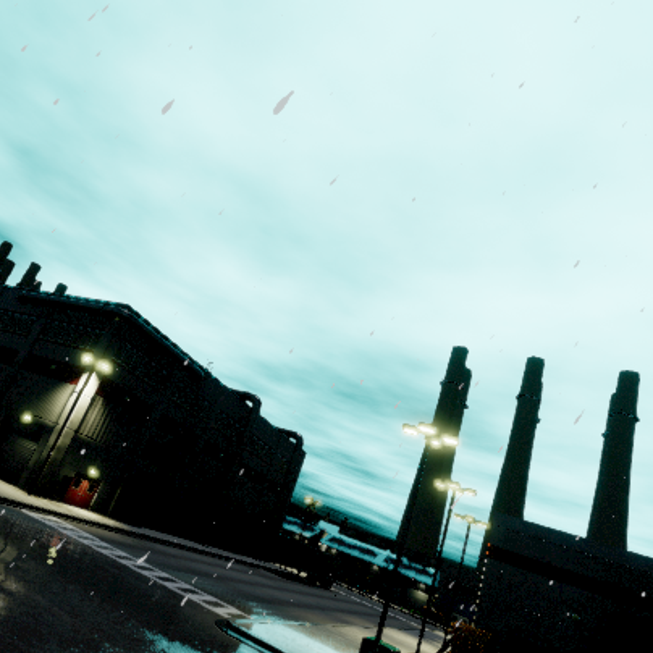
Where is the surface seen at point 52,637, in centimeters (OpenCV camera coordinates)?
(-591, 672, 1028)

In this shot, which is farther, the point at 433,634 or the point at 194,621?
the point at 433,634

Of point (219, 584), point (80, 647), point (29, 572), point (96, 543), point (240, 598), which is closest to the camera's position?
point (80, 647)

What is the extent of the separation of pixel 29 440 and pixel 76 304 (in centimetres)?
1071

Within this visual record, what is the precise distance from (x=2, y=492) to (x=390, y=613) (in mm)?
55863

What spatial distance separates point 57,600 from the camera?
13.0 meters

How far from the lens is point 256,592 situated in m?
32.4

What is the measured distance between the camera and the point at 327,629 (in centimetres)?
2682

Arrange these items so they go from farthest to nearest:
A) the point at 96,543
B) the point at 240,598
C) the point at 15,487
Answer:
the point at 15,487
the point at 240,598
the point at 96,543

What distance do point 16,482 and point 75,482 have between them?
392cm

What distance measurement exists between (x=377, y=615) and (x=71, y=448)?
3847cm

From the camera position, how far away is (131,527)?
38.0 metres

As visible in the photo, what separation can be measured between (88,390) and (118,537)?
34.6 ft

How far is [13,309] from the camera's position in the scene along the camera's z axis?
42.5m

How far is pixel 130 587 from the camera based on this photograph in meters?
18.3

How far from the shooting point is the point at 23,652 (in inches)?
353

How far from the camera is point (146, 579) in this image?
21.2m

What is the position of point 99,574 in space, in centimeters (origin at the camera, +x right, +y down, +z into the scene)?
(-861, 941, 1829)

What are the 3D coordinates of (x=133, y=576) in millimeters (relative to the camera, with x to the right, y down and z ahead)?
(-8244, 10633, 20733)

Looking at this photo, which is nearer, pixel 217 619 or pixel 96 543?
pixel 217 619

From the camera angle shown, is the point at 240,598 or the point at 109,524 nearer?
the point at 240,598

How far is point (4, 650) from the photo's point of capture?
8.66 meters

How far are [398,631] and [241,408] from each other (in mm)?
25205
